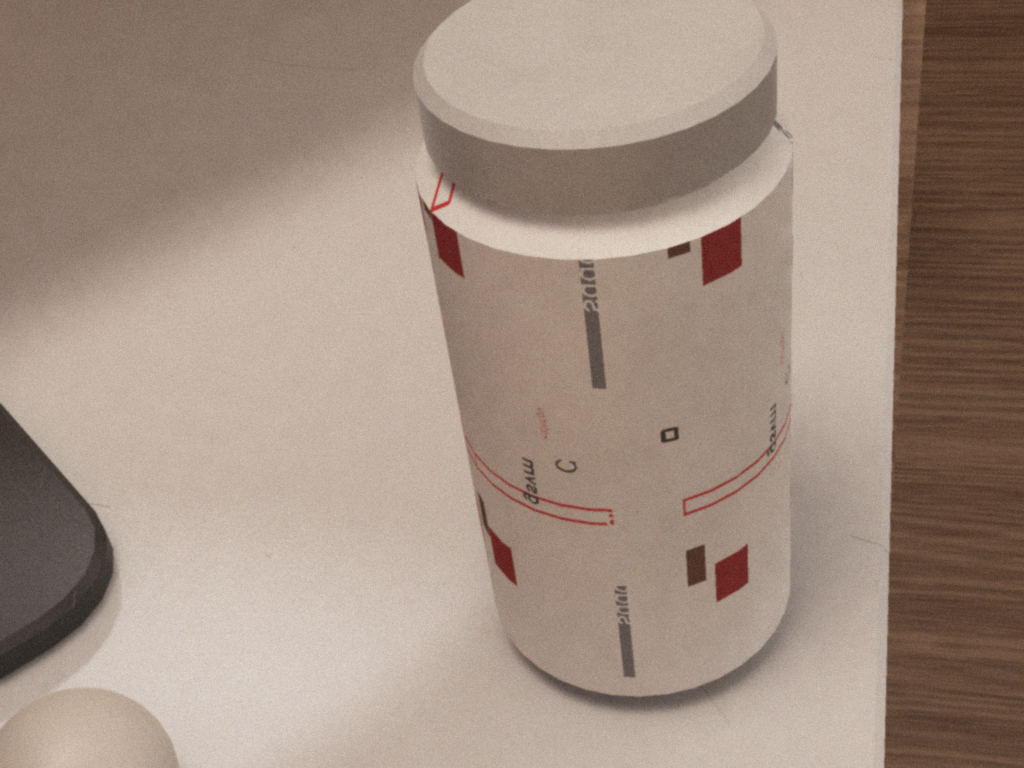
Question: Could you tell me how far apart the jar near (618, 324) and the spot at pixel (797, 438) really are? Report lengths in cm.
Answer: ~13.3 centimeters

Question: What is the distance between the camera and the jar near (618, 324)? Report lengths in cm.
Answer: ~23.4 centimeters

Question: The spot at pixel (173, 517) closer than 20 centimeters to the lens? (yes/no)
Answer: No

